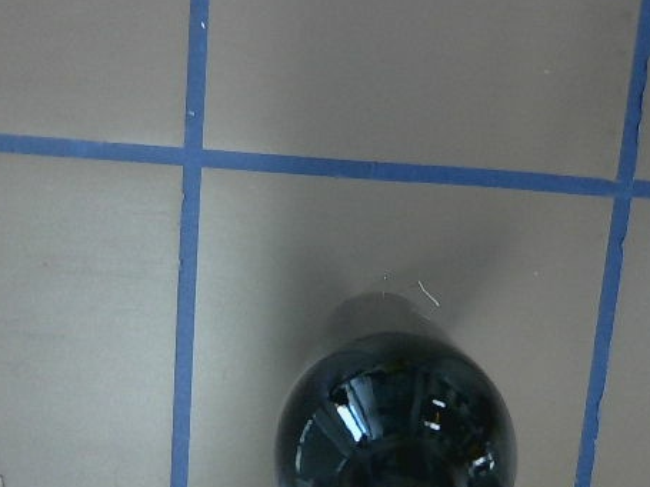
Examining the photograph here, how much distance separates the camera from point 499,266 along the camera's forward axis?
0.37m

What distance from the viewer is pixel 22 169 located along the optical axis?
1.223 ft

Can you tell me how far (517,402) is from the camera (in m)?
0.38

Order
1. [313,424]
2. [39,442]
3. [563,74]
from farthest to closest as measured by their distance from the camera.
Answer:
[39,442] > [563,74] > [313,424]

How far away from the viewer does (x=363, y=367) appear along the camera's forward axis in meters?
0.19

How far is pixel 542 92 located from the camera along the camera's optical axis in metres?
0.36

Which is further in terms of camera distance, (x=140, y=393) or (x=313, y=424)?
(x=140, y=393)

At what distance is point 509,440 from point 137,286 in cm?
24.6

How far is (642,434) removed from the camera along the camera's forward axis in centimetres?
38.2

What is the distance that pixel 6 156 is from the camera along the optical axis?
372 millimetres

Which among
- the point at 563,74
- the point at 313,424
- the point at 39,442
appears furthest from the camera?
the point at 39,442

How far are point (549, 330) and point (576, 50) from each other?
0.515 feet

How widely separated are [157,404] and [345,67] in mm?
219

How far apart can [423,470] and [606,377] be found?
268 mm

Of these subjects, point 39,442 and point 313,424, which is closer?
point 313,424

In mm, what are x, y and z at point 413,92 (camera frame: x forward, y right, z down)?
(365, 49, -83)

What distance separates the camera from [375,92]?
36.5 cm

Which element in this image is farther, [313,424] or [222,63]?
[222,63]

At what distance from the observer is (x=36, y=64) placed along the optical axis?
367mm

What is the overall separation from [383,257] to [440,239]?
3.4 cm

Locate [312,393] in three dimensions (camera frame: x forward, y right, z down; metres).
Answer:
(0.194, -0.004, 0.045)

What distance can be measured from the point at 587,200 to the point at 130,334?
0.27 m

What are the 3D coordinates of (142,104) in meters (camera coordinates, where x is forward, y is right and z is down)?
(0.368, -0.099, -0.075)
